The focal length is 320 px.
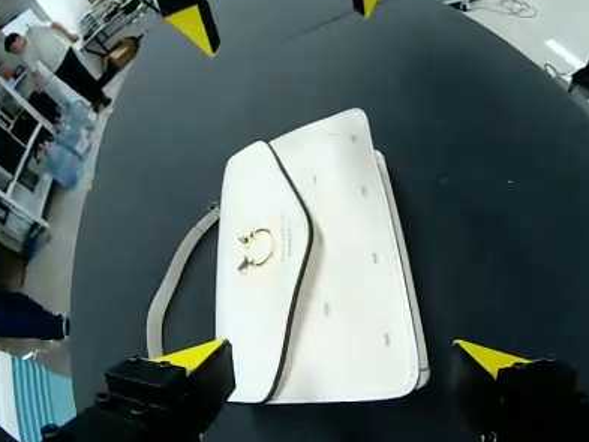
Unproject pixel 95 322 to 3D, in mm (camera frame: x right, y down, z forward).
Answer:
(-268, 127, 343)

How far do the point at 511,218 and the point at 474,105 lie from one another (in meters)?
0.127

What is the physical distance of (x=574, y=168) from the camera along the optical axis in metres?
0.188

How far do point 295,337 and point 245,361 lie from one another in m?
0.038

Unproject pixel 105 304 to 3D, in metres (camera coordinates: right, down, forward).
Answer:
(-0.247, 0.102, 0.347)

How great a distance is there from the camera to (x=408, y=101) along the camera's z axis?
0.292 m

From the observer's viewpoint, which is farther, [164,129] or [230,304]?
[164,129]

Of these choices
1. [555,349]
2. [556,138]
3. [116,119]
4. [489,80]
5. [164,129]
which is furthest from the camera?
[116,119]

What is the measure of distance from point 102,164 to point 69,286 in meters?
2.067

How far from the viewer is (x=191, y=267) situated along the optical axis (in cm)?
30.7

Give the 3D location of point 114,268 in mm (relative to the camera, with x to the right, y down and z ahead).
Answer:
(-239, 59, 367)

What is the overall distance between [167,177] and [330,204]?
28.3 cm

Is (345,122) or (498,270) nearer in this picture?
(498,270)

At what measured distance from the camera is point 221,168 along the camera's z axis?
0.357m

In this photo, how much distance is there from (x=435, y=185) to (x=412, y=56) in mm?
192

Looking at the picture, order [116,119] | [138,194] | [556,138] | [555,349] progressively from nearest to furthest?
[555,349]
[556,138]
[138,194]
[116,119]

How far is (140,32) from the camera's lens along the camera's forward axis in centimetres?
407.9

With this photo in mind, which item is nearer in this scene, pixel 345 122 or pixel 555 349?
pixel 555 349

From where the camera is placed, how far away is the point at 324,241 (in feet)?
0.622

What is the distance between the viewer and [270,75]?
0.415 meters

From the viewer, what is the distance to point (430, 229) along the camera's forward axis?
0.223m

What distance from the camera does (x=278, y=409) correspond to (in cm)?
20.8

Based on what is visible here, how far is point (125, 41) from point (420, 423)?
5.734m
